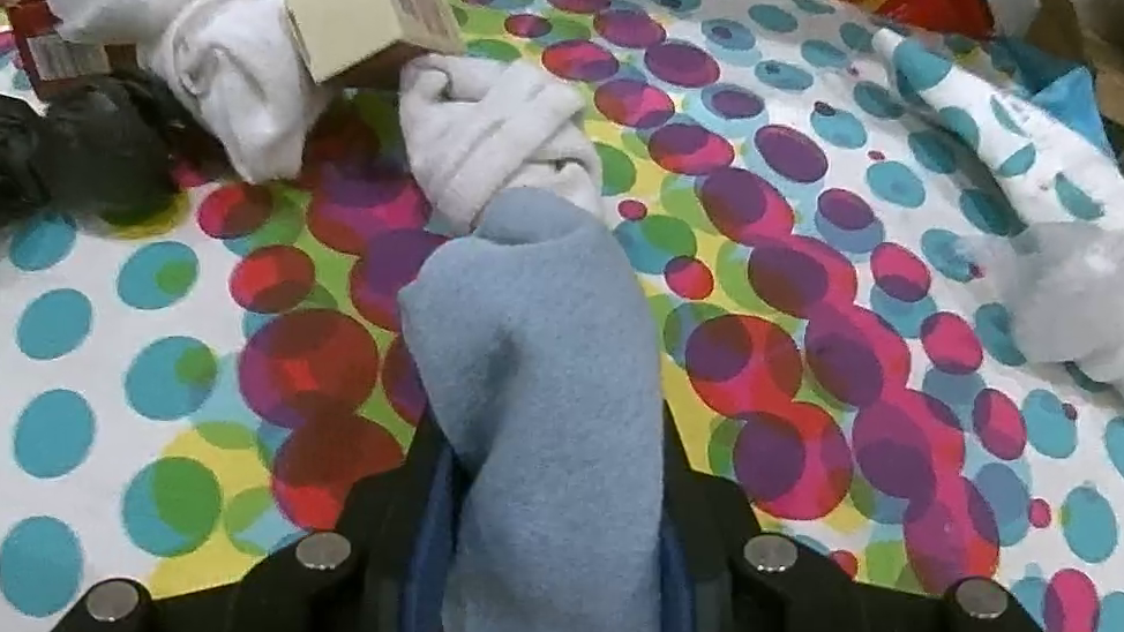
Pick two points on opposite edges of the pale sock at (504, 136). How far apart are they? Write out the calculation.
Real size ≈ 4.8 cm
Endpoints: (406, 149), (583, 127)
Size in the image = √((583 - 406)² + (149 - 127)²) = 178 px
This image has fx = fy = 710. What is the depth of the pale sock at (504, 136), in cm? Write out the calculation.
Distance from the camera = focal length × real size / size in the image = 710 × 4.8 / 178 = 19.1 cm
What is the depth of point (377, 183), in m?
0.207
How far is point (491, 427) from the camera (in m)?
0.098
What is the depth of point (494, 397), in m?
0.098
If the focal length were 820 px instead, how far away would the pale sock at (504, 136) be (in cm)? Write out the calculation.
Distance from the camera = focal length × real size / size in the image = 820 × 4.8 / 178 = 22.1 cm
